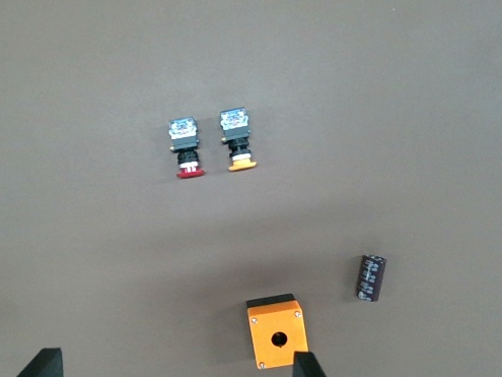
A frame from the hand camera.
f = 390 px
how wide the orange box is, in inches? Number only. 2.8
